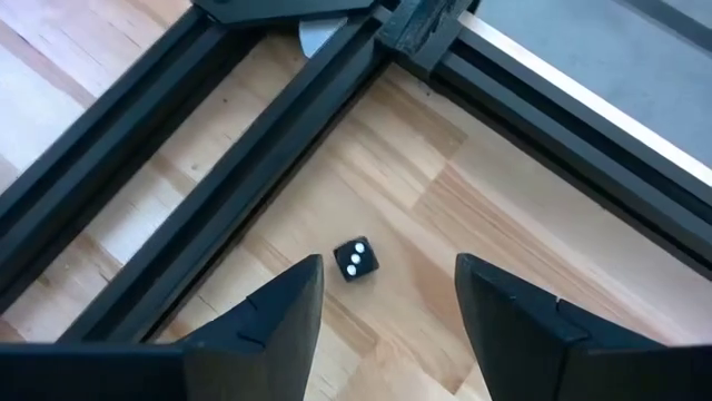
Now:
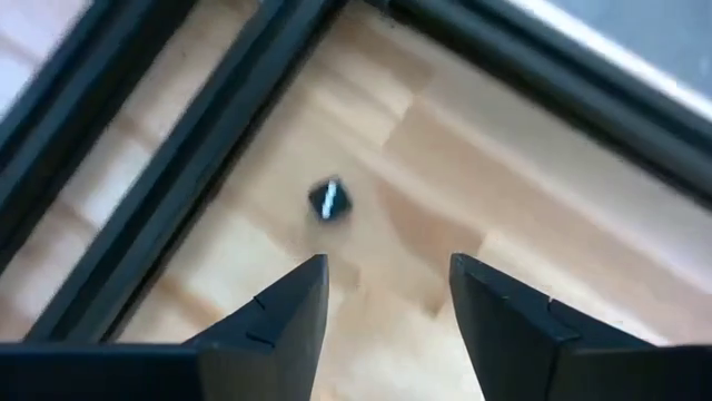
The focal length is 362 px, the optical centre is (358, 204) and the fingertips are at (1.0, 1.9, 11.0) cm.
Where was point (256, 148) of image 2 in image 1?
[287, 196]
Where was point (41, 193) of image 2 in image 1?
[70, 222]
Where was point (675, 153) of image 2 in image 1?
out of view
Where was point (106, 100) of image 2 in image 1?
[147, 137]
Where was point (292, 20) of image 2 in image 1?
[336, 79]
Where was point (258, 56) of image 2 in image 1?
[302, 109]
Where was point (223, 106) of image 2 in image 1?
[264, 151]
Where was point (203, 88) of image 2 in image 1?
[244, 133]
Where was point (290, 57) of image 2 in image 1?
[331, 113]
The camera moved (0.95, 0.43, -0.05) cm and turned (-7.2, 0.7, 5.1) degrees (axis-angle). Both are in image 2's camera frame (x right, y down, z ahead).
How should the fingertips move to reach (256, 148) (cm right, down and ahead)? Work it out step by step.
Match in image 1: (287, 196)
Lens distortion: small
Corrected for the turn = (287, 196) rotated by (7.2, -0.7, -5.1) degrees = (279, 157)
Disparity in x = 279 - 256 = 23 px
Pixels from centre = 279 - 358 = -79 px
Depth = (focal length * move right - pixels from centre * move ahead) / disparity = (362 * 0.95 - (-79) * (-0.05)) / 23 = (343.9 - 3.95) / 23 = 339.95 / 23 = 14.8 cm
Right of the camera = (x - centre x) * depth / focal length = (256 - 358) * 14.8 / 362 = -4.2 cm
Down from the camera = (y - centre y) * depth / focal length = (148 - 204) * 14.8 / 362 = -2.3 cm
From the fingertips = (right, down, depth) - fingertips = (-4.2, -2.3, 14.8) - (1.0, 1.9, 11.0) = (-5.2, -4.2, 3.8) cm
Is that point where the fingertips would close? no
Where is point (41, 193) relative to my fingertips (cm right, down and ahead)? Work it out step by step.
Match in image 1: (70, 222)
Lens distortion: small
Corrected for the turn = (70, 222) rotated by (7.2, -0.7, -5.1) degrees = (64, 202)
Disparity in x = 64 - 41 = 23 px
Pixels from centre = 64 - 358 = -294 px
Depth = (focal length * move right - pixels from centre * move ahead) / disparity = (362 * 0.95 - (-294) * (-0.05)) / 23 = (343.9 - 14.7) / 23 = 329.2 / 23 = 14.3 cm
Right of the camera ~ -12.7 cm
Down from the camera ~ -0.4 cm
From the fingertips = (right, down, depth) - fingertips = (-12.7, -0.4, 14.3) - (1.0, 1.9, 11.0) = (-13.7, -2.3, 3.3) cm
Is that point where the fingertips would close? no
